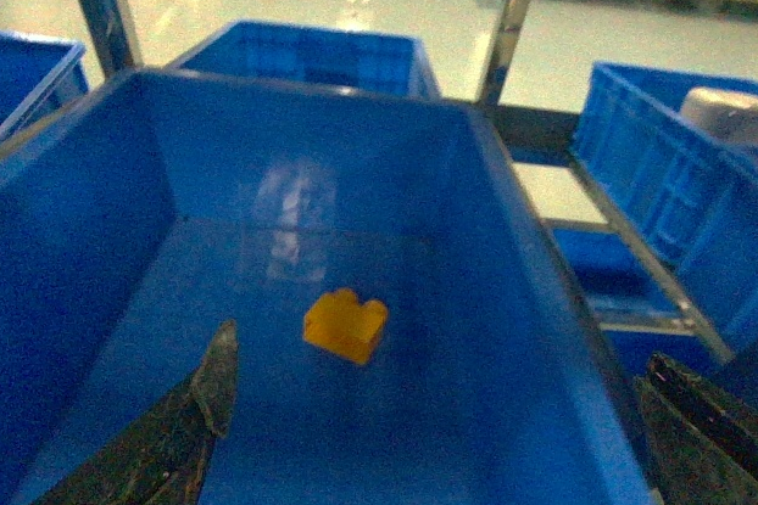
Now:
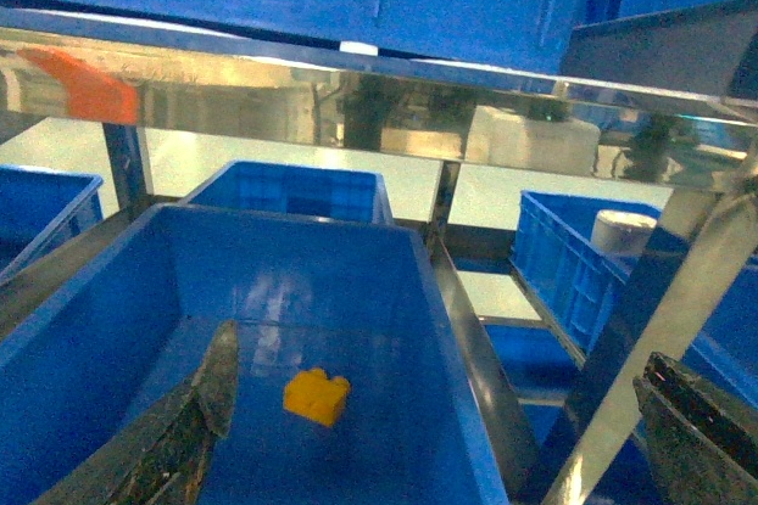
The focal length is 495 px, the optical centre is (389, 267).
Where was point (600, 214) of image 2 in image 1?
[692, 93]
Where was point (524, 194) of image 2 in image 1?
[597, 66]
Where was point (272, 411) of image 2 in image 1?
[290, 343]
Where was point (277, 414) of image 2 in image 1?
[296, 346]
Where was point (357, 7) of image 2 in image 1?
out of view
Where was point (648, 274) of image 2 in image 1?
out of view
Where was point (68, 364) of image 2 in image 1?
out of view
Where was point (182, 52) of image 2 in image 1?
out of view
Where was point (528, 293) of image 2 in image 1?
[591, 191]
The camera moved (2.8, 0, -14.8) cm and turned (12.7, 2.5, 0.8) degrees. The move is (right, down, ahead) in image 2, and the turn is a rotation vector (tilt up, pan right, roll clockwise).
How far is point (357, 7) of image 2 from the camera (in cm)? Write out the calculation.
Match in image 1: out of view, so can't triangulate
Depth by eye ≈ 26.9 cm
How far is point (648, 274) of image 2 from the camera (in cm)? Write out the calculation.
Match in image 1: out of view, so can't triangulate
Depth by eye ≈ 31.5 cm
